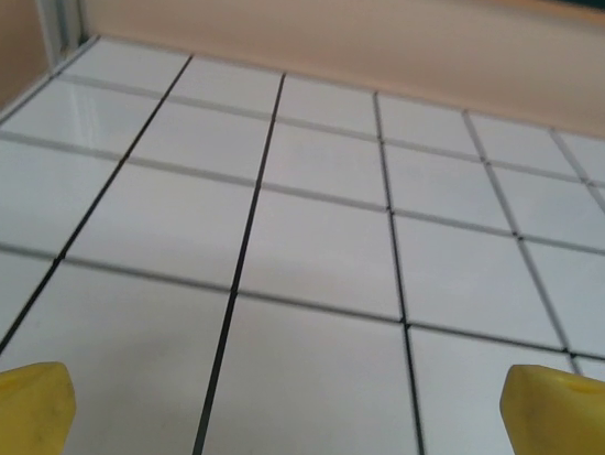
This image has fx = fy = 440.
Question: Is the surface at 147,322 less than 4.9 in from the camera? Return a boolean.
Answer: False

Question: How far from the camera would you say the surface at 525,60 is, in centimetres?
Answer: 48.5 cm.

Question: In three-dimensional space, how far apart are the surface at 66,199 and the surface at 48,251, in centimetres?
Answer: 4.5 cm.

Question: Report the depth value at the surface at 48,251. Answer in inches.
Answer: 9.4 in.

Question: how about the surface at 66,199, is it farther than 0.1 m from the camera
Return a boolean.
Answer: True

